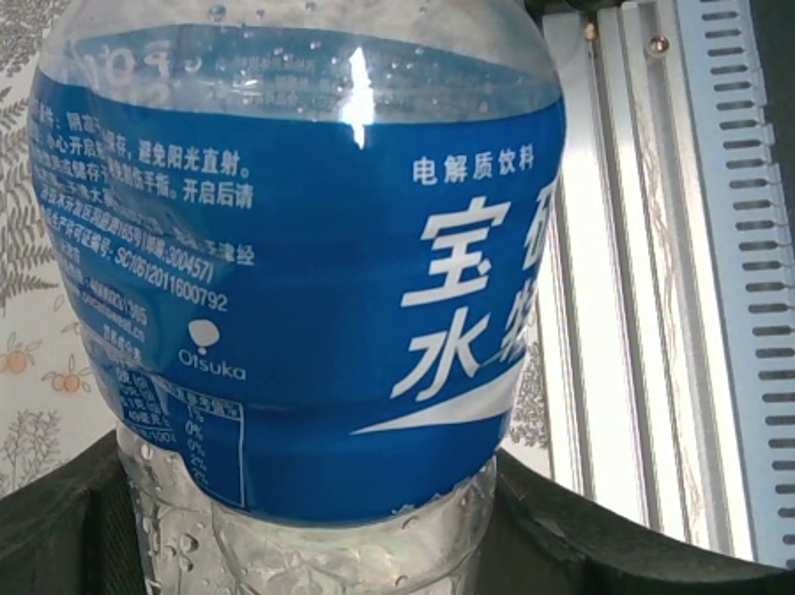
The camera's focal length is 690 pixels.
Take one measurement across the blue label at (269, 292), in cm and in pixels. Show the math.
Real span: about 5.0 cm
Edges: (237, 505), (310, 32)
Span in pixels = sqrt((310 - 237)^2 + (505 - 32)^2) = 479 px
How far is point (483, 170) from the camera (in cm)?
6.2
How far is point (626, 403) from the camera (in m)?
0.35
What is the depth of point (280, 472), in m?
0.07
